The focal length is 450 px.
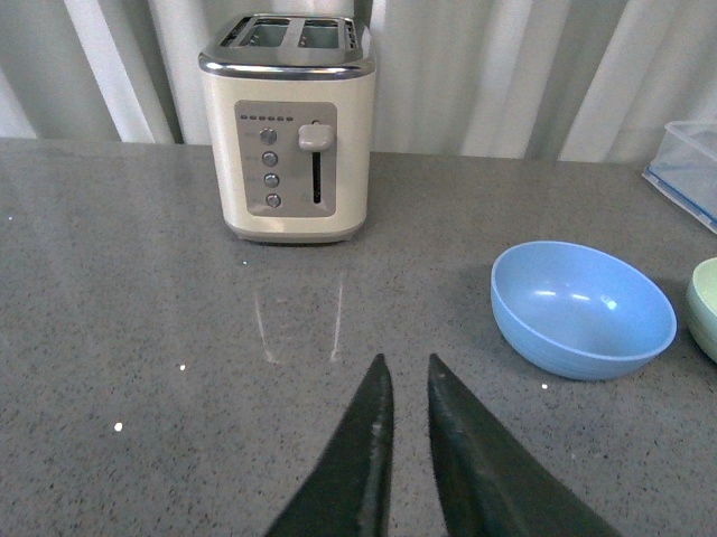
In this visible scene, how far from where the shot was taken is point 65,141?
0.706 metres

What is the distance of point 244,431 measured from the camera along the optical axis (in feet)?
1.043

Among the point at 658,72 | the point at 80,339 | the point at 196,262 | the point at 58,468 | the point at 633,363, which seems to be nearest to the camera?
the point at 58,468

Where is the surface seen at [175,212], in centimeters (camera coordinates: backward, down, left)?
(-57.4, -8.1, 23.5)

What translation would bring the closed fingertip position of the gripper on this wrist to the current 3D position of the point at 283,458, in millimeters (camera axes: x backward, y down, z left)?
(-200, 103, 59)

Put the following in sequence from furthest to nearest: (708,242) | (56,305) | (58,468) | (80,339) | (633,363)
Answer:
(708,242)
(56,305)
(80,339)
(633,363)
(58,468)

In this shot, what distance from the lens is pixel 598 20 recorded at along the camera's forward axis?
1.953 ft

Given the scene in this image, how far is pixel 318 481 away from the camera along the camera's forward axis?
0.063 m

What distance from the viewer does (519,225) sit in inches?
22.64

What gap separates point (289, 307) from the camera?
43.3 centimetres

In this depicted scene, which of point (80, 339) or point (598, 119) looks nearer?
point (80, 339)

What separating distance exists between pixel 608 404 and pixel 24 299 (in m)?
0.533

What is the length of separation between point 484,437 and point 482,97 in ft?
2.154

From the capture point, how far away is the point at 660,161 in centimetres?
64.9

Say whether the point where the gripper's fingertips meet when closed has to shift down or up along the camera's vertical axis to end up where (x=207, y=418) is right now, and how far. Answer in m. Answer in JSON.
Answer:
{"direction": "down", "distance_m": 0.084}

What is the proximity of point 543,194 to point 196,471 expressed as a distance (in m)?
0.568

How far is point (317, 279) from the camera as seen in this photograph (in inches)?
18.44

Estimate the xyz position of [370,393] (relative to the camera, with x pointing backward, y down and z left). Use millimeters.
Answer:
(-82, 22, -2)

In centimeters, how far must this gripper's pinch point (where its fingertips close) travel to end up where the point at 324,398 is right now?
25.7

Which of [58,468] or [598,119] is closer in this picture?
[58,468]

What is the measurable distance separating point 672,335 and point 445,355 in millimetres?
170

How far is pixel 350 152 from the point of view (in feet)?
1.399

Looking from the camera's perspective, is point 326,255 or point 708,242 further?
point 708,242

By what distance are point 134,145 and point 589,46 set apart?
706 mm

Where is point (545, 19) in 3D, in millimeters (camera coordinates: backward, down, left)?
(-571, -330, -241)

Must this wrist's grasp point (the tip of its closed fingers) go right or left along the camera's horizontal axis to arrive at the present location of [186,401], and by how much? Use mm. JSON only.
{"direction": "left", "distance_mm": 139}

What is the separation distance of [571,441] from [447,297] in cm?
17.8
